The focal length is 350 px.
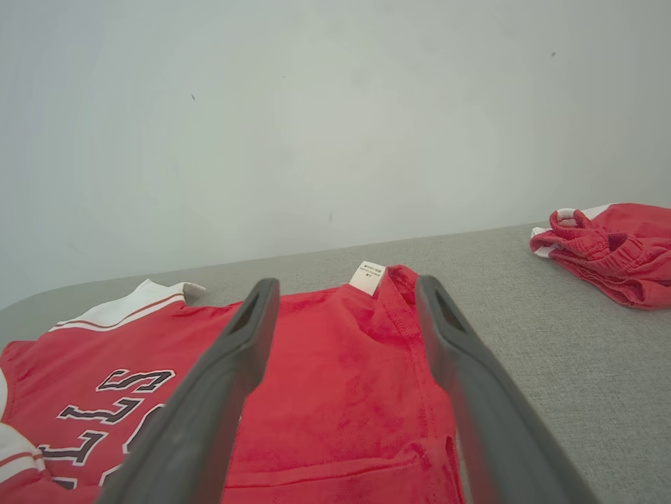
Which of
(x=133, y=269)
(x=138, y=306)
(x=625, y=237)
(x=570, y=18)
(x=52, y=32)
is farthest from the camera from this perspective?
(x=133, y=269)

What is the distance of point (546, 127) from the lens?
0.539 meters

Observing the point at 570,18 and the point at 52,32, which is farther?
the point at 52,32

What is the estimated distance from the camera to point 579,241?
0.281 metres

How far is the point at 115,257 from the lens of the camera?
2.572ft

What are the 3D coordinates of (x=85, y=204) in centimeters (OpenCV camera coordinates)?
(-51.8, -9.7, 74.7)

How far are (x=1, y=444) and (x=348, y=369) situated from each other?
25.5cm

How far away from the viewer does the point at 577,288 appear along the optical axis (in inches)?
11.32

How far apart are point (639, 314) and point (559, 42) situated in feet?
1.470

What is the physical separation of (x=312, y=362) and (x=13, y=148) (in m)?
0.838

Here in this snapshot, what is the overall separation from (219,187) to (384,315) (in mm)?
509

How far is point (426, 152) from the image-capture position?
0.588 metres

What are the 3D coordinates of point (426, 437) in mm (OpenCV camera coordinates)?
(52, 106, 185)

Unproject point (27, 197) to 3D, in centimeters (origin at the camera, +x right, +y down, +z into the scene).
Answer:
(-65.8, -11.5, 76.8)

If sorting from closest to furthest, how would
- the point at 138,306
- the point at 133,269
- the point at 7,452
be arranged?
1. the point at 7,452
2. the point at 138,306
3. the point at 133,269

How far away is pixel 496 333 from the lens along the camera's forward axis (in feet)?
0.845

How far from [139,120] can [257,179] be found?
0.236m

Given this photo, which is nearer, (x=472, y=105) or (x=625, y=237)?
(x=625, y=237)

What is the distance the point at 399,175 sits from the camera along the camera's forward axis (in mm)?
611

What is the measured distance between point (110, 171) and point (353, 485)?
753 mm

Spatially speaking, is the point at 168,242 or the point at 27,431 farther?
the point at 168,242

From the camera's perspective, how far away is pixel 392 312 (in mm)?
274

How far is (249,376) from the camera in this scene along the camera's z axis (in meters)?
0.083
